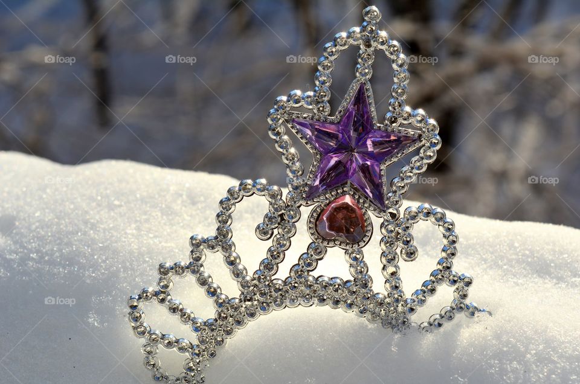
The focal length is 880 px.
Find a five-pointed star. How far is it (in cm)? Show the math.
Position in the image: (352, 150)
Opposite edges: (294, 119), (383, 186)
Size in pixels = √((383 − 294)² + (186 − 119)²) = 111 px
Real size ≈ 3.1 cm
Depth = focal length × real size ÷ size in pixels = 880 × 3.1 ÷ 111 = 24.6 cm
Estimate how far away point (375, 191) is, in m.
0.244
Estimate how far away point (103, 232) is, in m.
0.253
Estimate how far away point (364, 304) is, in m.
0.240
